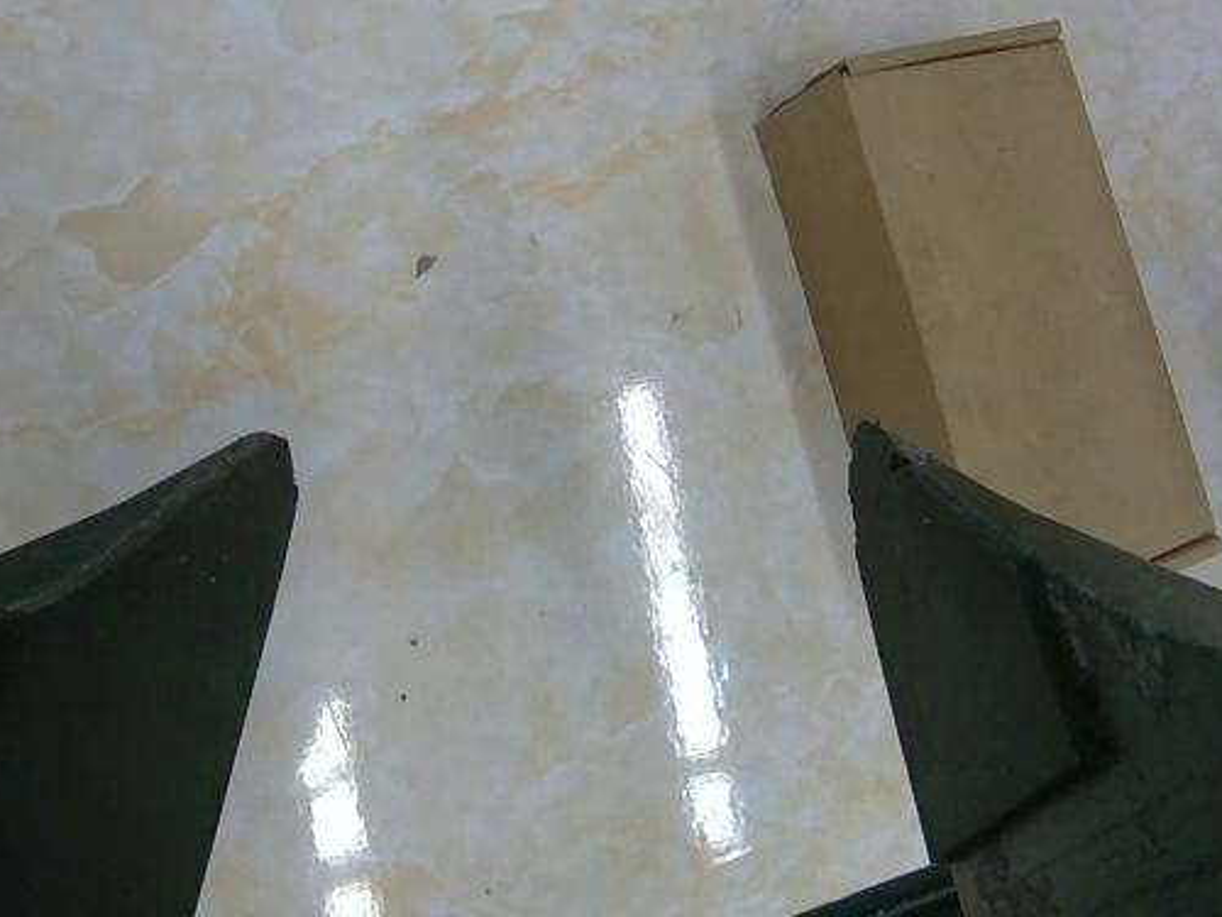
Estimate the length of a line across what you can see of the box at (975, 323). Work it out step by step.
Real span ≈ 10.4 cm
Endpoints: (829, 370), (1135, 274)
Apparent span = √((1135 - 829)² + (370 - 274)²) = 321 px
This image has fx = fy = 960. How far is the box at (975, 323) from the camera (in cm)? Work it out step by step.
Distance = focal length × real span / apparent span = 960 × 10.4 / 321 = 31.1 cm
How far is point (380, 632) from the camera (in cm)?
28.0
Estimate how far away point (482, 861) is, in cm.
27.9
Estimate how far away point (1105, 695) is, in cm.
7.7
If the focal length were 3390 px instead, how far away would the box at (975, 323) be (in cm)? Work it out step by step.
Distance = focal length × real span / apparent span = 3390 × 10.4 / 321 = 109.8 cm
